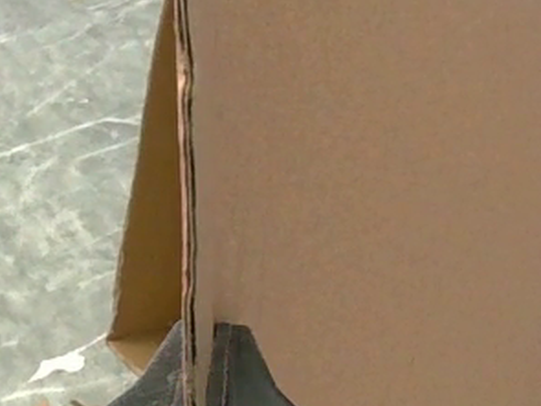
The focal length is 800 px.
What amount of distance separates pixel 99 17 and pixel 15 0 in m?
0.098

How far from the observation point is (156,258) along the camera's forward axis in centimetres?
39.1

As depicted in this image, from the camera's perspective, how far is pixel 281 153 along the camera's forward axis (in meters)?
0.143

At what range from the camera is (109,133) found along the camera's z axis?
0.560 metres

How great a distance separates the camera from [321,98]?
0.146 meters

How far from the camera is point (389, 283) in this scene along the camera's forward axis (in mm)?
167

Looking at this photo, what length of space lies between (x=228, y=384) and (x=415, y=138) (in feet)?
0.245

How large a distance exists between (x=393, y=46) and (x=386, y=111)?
0.012 meters

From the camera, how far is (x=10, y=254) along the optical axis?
516mm

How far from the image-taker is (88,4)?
0.656 metres

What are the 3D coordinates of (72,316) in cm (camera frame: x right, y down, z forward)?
(-12.0, 6.9, 47.5)

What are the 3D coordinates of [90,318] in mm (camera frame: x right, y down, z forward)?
(-108, 69, 470)

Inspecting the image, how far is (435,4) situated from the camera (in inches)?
6.13

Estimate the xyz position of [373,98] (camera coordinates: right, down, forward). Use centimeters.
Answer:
(1.9, -2.0, 15.3)

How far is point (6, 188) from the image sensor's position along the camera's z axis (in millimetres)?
553
